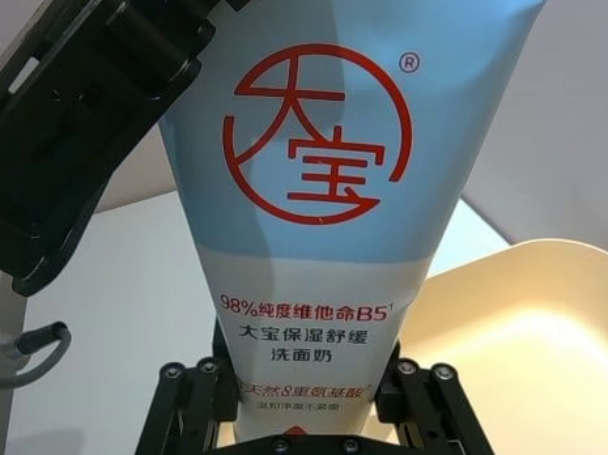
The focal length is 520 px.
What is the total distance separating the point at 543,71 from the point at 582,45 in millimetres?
46

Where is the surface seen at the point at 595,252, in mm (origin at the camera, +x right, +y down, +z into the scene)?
(220, 19, 400)

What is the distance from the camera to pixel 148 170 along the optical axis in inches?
27.19

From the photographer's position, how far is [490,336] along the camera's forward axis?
0.444 meters

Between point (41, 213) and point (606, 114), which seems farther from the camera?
point (606, 114)

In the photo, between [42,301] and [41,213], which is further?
[42,301]

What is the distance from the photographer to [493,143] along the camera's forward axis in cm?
50.7

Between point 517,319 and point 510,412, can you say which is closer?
point 510,412

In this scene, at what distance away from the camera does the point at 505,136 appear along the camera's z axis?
488 millimetres

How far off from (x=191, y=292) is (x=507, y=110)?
36.0cm

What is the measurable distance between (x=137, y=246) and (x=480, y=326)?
40.1cm

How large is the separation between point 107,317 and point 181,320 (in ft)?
0.296

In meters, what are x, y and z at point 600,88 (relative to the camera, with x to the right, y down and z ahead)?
(0.205, -0.096, 0.366)

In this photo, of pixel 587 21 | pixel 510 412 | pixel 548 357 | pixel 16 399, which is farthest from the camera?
pixel 16 399

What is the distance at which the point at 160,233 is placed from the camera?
63.4cm

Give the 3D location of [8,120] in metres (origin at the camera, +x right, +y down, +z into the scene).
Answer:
(-0.045, -0.016, 0.075)

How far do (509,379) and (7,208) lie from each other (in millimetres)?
411

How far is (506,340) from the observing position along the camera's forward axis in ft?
1.446

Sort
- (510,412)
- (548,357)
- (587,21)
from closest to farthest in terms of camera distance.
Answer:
(587,21), (510,412), (548,357)

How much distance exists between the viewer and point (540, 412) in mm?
389

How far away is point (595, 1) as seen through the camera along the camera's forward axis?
1.142 ft

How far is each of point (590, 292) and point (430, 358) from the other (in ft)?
0.442

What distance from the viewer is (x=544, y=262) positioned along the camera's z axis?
426 mm
